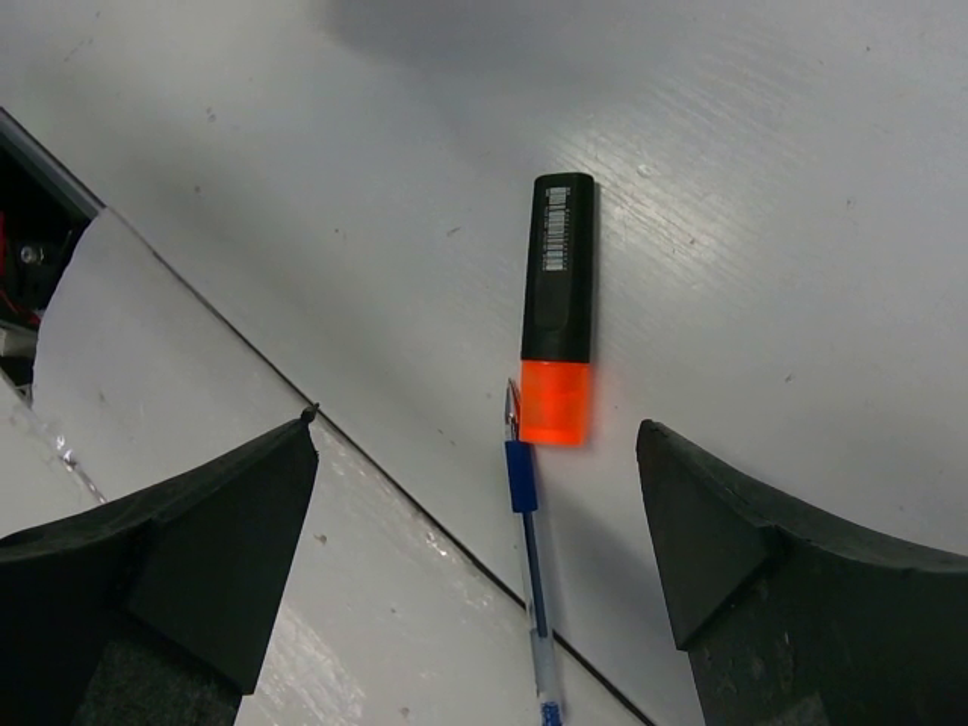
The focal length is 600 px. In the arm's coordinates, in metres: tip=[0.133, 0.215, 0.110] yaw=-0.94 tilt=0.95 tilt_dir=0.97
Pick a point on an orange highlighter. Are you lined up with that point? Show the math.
Orange highlighter: at (557, 310)
Where the gripper would land if lowered vertically: (577, 410)
Error right in the image ≈ -0.007 m
Error up in the image ≈ 0.038 m
Image right, in the arm's axes = (cos(yaw), sin(yaw)) = (cos(-0.94), sin(-0.94)) = (0.590, -0.808)
Image up, in the arm's axes = (-sin(yaw), cos(yaw)) = (0.808, 0.590)
Move = error right × image right + error up × image up = -0.007 × (0.590, -0.808) + 0.038 × (0.808, 0.590) = (0.027, 0.028) m
Target = tip + move = (0.133, 0.215) + (0.027, 0.028) = (0.160, 0.243) m
Length of the move = √(0.027² + 0.028²) = 0.039 m
Lined up (within 0.02 m)? 0.039 ≥ 0.02, so no
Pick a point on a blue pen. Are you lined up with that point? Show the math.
Blue pen: at (525, 530)
Where the gripper would land if lowered vertically: (577, 410)
Error right in the image ≈ -0.023 m
Error up in the image ≈ -0.049 m
Image right, in the arm's axes = (cos(yaw), sin(yaw)) = (cos(-0.94), sin(-0.94)) = (0.590, -0.808)
Image up, in the arm's axes = (-sin(yaw), cos(yaw)) = (0.808, 0.590)
Move = error right × image right + error up × image up = -0.023 × (0.590, -0.808) + (-0.049) × (0.808, 0.590) = (-0.053, -0.010) m
Target = tip + move = (0.133, 0.215) + (-0.053, -0.010) = (0.080, 0.205) m
Length of the move = √((-0.053)² + (-0.010)²) = 0.054 m
Lined up (within 0.02 m)? 0.054 ≥ 0.02, so no
